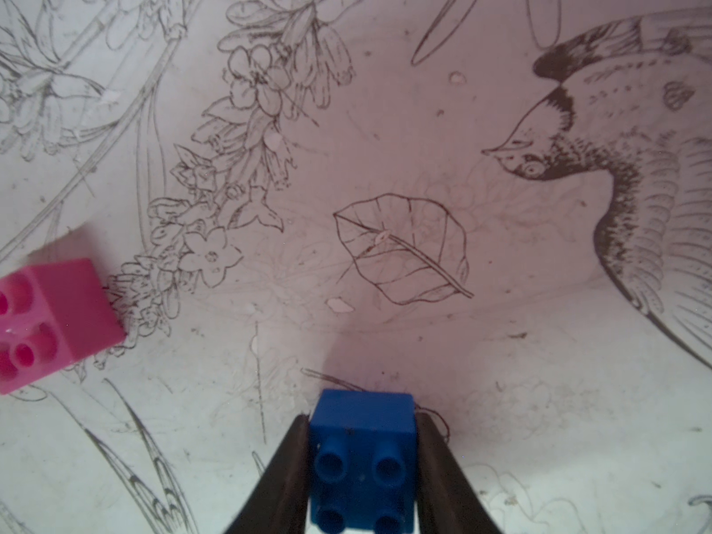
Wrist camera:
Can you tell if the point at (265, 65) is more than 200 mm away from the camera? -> nope
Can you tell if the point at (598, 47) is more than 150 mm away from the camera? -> nope
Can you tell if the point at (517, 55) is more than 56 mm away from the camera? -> yep
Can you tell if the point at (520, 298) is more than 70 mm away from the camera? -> yep
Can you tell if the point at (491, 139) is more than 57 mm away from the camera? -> yep
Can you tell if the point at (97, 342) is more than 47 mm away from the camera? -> yep
